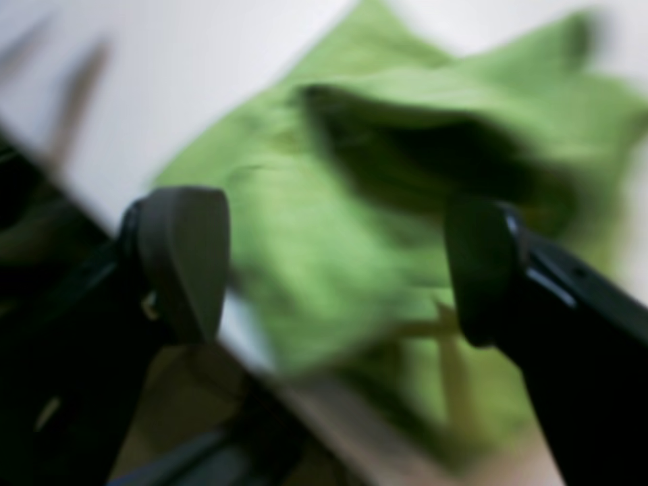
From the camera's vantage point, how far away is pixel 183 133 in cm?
22.7

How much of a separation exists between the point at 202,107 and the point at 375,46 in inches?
4.45

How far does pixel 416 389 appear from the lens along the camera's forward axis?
0.492 feet

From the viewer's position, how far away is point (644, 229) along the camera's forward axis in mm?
178

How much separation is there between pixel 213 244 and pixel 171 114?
0.175 meters

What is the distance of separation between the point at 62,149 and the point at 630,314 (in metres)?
0.285

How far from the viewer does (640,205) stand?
0.181m

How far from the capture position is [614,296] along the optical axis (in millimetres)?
59

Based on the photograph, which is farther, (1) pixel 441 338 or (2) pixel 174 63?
(2) pixel 174 63

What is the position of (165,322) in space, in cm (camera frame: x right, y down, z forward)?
(-3.4, 1.7, 8.0)

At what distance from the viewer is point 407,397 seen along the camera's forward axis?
0.500 feet

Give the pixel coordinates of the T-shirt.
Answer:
(376,87)

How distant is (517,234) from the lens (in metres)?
0.070

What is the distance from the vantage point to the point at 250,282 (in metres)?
0.163

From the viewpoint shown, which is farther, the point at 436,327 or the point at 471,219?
the point at 436,327

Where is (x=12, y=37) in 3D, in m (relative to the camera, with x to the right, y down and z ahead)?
(-0.223, -0.147, 0.269)

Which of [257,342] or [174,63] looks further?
[174,63]

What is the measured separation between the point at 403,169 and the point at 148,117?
0.544 feet
